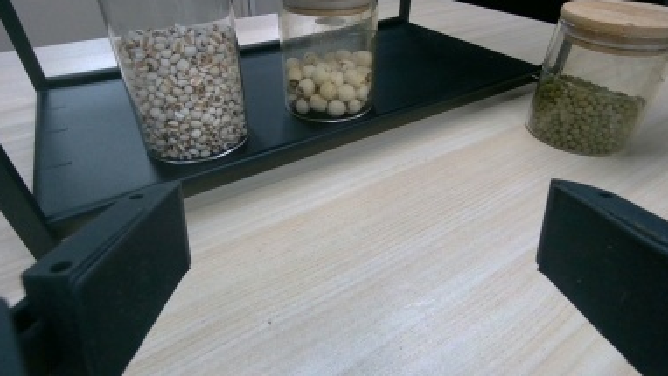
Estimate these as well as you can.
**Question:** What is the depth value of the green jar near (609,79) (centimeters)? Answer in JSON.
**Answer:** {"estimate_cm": 24}

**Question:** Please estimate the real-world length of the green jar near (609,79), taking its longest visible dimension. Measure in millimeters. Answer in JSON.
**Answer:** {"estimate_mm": 105}

